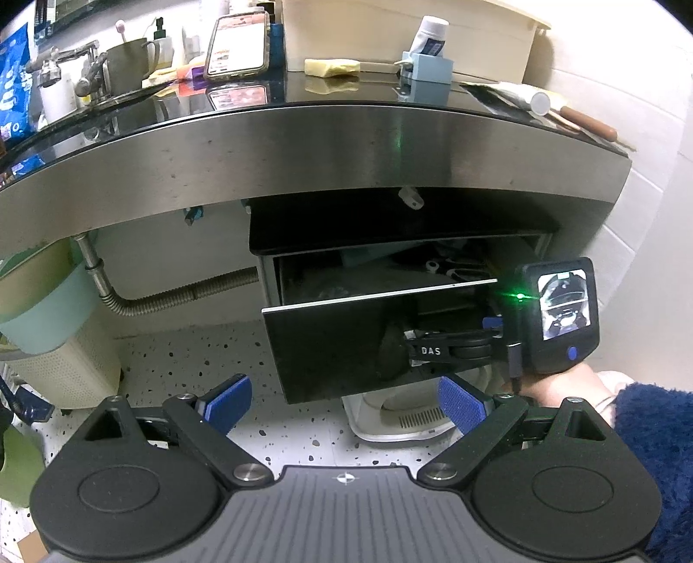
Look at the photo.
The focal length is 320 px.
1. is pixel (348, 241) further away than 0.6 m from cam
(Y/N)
N
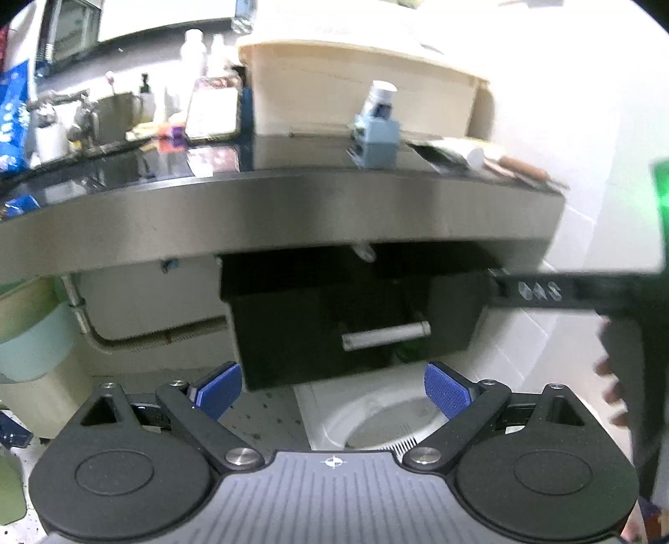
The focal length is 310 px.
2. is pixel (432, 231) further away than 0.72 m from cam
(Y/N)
N
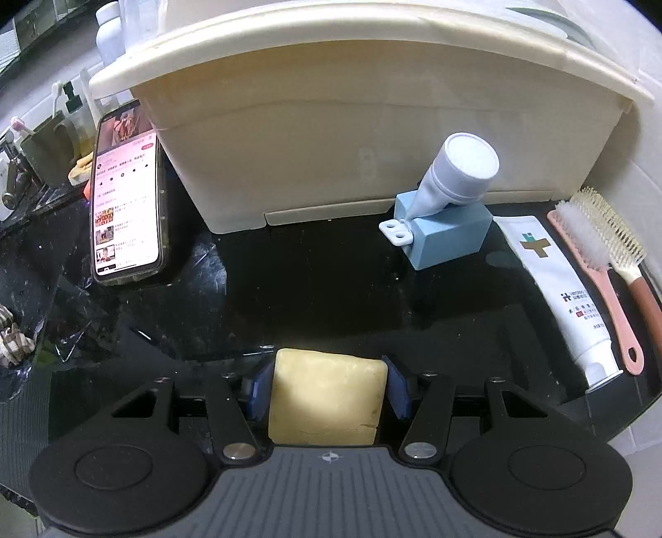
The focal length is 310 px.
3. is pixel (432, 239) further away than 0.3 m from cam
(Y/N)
N
